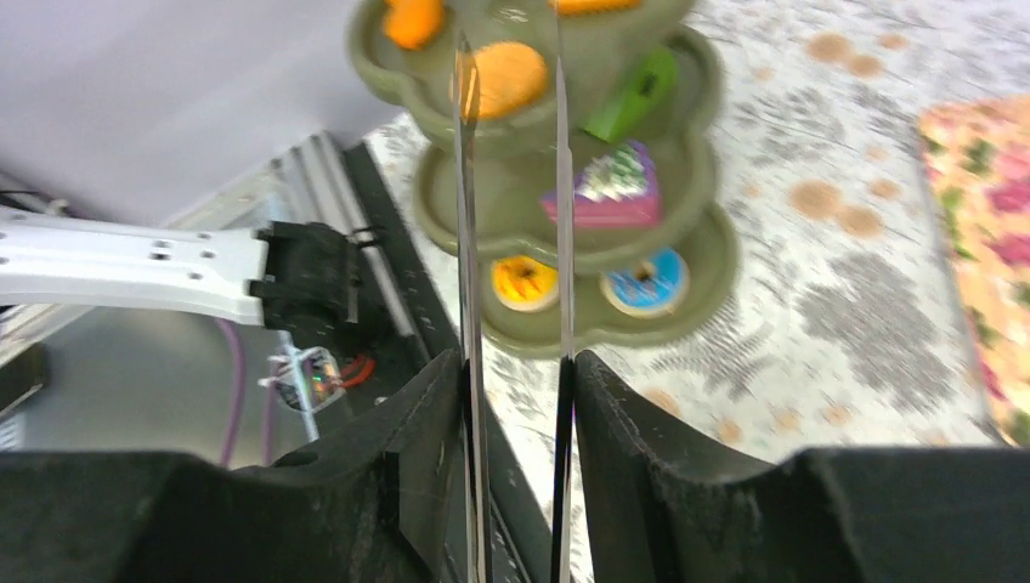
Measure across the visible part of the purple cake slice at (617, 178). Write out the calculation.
True size ~ 4.8 cm
Endpoints: (617, 148), (617, 227)
Size in the image = 227 - 148 = 79 px
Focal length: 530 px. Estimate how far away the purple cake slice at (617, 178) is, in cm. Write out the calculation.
Distance from the camera = focal length * true size / size in the image = 530 * 4.8 / 79 = 32.2 cm
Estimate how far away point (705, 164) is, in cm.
32.9
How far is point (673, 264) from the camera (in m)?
0.434
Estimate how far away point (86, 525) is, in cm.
3.1
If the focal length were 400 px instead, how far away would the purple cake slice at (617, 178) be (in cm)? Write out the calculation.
Distance from the camera = focal length * true size / size in the image = 400 * 4.8 / 79 = 24.3 cm
